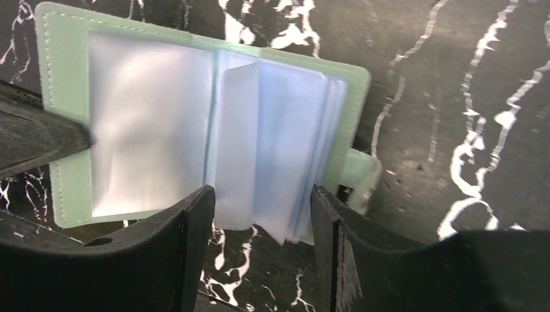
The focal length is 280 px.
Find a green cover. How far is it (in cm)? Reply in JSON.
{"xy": [65, 23], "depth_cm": 10.8}
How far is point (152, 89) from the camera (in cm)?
13.2
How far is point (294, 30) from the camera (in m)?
0.146
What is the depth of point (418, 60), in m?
0.135
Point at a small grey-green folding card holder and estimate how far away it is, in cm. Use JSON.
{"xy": [205, 110], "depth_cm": 14.8}
